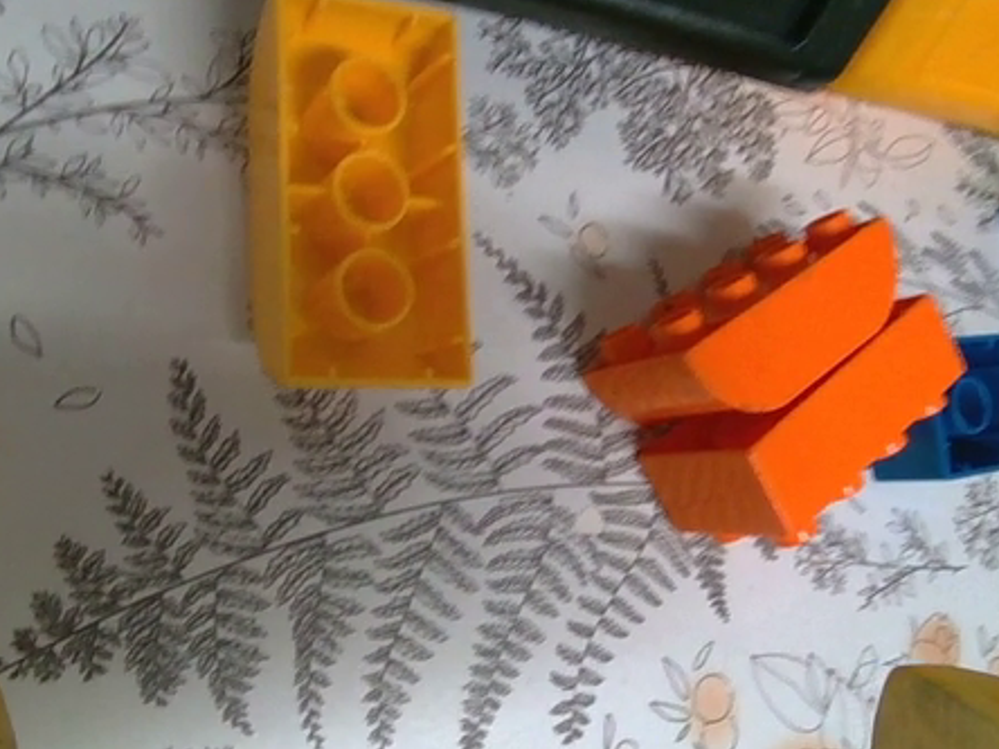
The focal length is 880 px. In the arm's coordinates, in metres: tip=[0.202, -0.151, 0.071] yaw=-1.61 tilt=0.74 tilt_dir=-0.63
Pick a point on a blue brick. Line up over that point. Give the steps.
Blue brick: at (973, 412)
Going straight down, the gripper lands at: (280, 643)
Offset right in the picture ≈ 0.158 m
Offset up in the picture ≈ 0.042 m
Picture right, in the arm's axes = (cos(yaw), sin(yaw)) = (cos(-1.61), sin(-1.61)) = (-0.039, -0.999)
Picture up, in the arm's axes = (-sin(yaw), cos(yaw)) = (0.999, -0.039)
Move = offset right × picture right + offset up × picture up = 0.158 × (-0.039, -0.999) + 0.042 × (0.999, -0.039) = (0.036, -0.159) m
New position = tip + move = (0.202, -0.151) + (0.036, -0.159) = (0.238, -0.310) m
Length of the move = √(0.036² + (-0.159)²) = 0.163 m
Lined up before moving (within 0.02 m)? 0.163 ≥ 0.02, so no
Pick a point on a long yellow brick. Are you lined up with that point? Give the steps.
Long yellow brick: at (361, 187)
Going straight down, the gripper lands at: (280, 643)
Offset right in the picture ≈ 0.006 m
Offset up in the picture ≈ 0.073 m
Picture right, in the arm's axes = (cos(yaw), sin(yaw)) = (cos(-1.61), sin(-1.61)) = (-0.039, -0.999)
Picture up, in the arm's axes = (-sin(yaw), cos(yaw)) = (0.999, -0.039)
Move = offset right × picture right + offset up × picture up = 0.006 × (-0.039, -0.999) + 0.073 × (0.999, -0.039) = (0.073, -0.009) m
New position = tip + move = (0.202, -0.151) + (0.073, -0.009) = (0.275, -0.160) m
Length of the move = √(0.073² + (-0.009)²) = 0.074 m
Lined up (within 0.02 m)? 0.074 ≥ 0.02, so no
